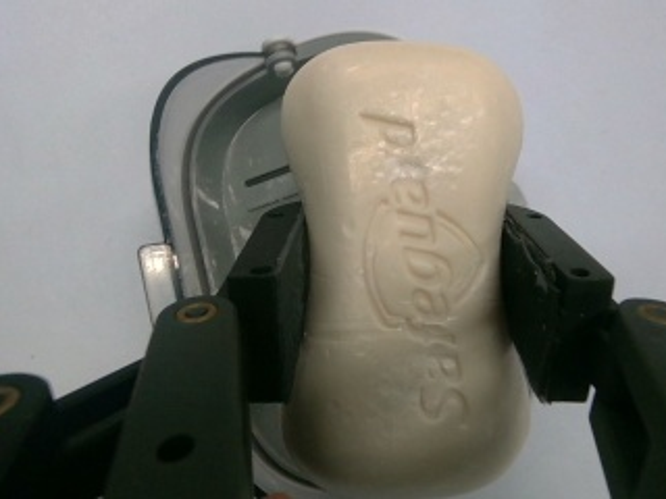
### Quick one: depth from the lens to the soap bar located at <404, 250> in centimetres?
Approx. 7.6 cm

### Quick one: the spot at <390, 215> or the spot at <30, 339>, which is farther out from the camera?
The spot at <30, 339>

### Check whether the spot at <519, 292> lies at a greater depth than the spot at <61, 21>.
No

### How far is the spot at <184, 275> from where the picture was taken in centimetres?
Approx. 10.7 cm

